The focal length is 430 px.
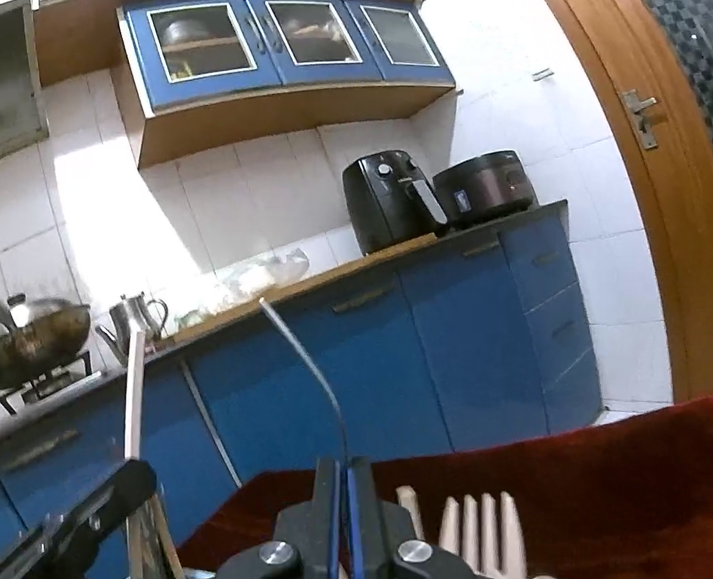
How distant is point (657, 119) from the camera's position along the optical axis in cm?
92.7

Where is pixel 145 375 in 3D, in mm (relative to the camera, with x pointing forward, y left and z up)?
(600, 334, -126)

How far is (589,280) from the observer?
1294mm

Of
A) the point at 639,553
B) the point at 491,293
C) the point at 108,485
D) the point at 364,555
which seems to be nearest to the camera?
the point at 364,555

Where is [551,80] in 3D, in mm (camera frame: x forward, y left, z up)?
(1156, -628, 704)

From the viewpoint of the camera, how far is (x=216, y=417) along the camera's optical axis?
2.132ft

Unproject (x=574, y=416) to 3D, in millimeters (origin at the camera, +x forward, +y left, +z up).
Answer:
(1222, -727, -392)

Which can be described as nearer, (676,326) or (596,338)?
(676,326)

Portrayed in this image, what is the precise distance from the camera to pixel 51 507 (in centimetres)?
47.0

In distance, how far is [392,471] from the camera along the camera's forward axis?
0.387 meters

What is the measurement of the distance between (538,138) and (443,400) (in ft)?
3.119

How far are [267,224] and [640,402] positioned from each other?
141.0 centimetres

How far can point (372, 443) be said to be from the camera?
79.8 cm

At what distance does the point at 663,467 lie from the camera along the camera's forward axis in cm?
22.5

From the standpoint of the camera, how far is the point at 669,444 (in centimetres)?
24.5

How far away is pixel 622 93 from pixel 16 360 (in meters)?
1.632

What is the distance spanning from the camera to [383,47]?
1.265m

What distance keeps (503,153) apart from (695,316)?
787 mm

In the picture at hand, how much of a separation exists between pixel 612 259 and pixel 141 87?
4.718 ft

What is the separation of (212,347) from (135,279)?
0.557 metres

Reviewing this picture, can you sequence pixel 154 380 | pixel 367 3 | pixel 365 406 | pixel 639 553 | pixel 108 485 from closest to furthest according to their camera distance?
pixel 108 485 < pixel 639 553 < pixel 154 380 < pixel 365 406 < pixel 367 3

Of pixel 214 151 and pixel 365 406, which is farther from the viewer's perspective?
pixel 214 151

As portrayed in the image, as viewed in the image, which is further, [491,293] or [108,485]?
[491,293]
